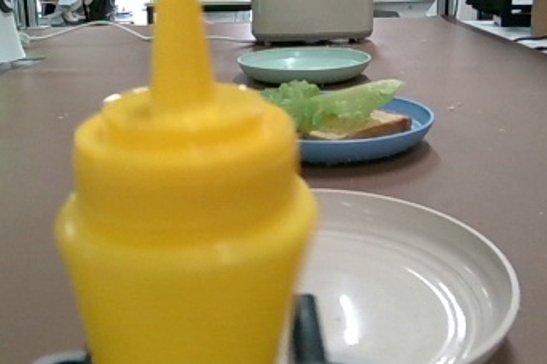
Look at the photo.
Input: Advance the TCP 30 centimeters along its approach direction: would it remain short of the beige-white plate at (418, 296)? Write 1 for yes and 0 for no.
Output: 0
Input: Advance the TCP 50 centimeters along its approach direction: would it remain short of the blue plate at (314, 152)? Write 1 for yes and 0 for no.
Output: 0
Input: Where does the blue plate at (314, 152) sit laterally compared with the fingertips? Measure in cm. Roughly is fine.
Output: Right 6 centimeters.
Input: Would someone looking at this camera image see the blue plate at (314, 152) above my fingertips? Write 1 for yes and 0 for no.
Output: 1.
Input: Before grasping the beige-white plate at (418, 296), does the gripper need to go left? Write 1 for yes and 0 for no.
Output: 0
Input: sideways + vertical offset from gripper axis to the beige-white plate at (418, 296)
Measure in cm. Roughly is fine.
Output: Right 9 centimeters; down 5 centimeters.
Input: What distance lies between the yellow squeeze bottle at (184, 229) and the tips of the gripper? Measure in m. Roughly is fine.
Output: 0.09 meters.
